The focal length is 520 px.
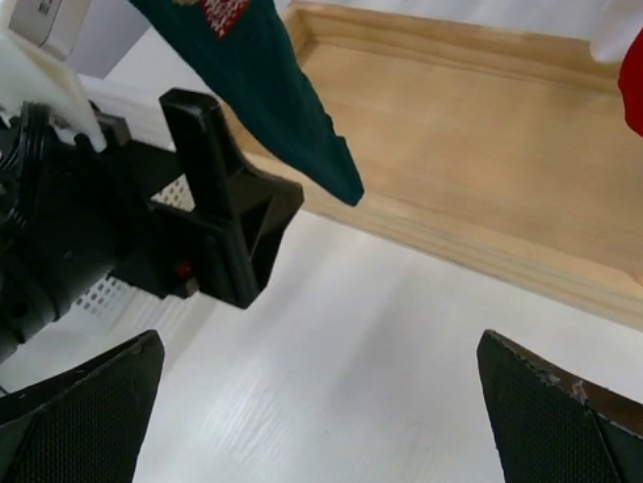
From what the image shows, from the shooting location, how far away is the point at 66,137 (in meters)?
0.195

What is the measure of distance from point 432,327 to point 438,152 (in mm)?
184

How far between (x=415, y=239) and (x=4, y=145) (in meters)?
0.321

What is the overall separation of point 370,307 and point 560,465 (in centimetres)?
35.8

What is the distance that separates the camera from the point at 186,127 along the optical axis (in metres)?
0.187

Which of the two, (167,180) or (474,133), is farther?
(474,133)

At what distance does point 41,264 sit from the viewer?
18.7cm

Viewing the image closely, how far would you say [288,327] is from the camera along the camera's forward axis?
46.5cm

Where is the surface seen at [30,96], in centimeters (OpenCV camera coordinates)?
(-10.3, -5.1, 18.5)

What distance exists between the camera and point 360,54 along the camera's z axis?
622 mm

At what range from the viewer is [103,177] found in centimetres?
19.7

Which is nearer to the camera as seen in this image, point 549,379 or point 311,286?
point 549,379

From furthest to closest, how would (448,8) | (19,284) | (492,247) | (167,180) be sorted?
(448,8)
(492,247)
(167,180)
(19,284)

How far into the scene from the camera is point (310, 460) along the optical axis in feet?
1.310

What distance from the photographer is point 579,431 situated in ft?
0.290

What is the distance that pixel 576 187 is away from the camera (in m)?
0.453

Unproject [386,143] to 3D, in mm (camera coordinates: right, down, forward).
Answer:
(68, -101, 540)

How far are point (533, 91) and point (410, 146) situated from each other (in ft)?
0.443

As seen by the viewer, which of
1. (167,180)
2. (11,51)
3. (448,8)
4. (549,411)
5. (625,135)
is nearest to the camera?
(549,411)

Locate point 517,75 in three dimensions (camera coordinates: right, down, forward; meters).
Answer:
(0.202, -0.170, 0.532)

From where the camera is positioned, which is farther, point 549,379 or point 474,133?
point 474,133

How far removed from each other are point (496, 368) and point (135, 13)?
89.2 cm

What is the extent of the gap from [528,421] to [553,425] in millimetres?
13
